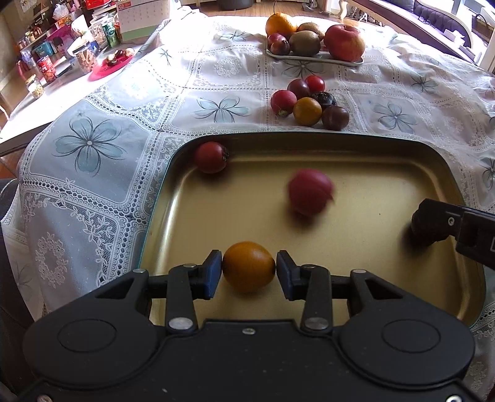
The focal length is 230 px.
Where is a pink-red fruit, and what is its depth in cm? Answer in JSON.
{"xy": [309, 192], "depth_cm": 18.7}
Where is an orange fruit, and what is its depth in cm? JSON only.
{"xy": [249, 265], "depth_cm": 14.1}
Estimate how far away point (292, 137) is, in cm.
23.2
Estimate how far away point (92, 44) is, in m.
0.69
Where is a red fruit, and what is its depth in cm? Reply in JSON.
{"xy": [212, 156], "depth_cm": 22.9}
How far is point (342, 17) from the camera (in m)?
1.66
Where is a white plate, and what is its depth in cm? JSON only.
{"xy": [312, 57], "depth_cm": 36.7}
